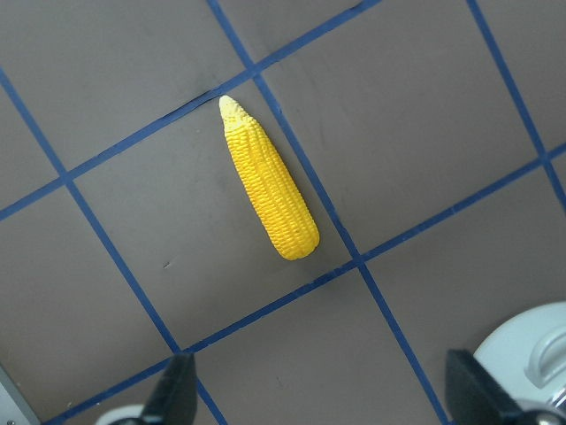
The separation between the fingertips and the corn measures 0.26 meters.
